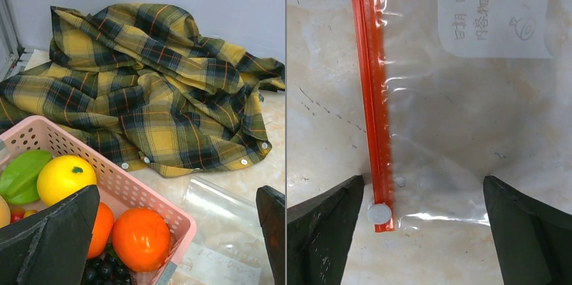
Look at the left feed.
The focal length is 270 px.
the food at pixel (x=139, y=237) left or right of hand ... left
camera depth of the pink basket at pixel (x=130, y=181) ... 37.7 cm
the food at pixel (x=139, y=237) camera distance ... 34.5 cm
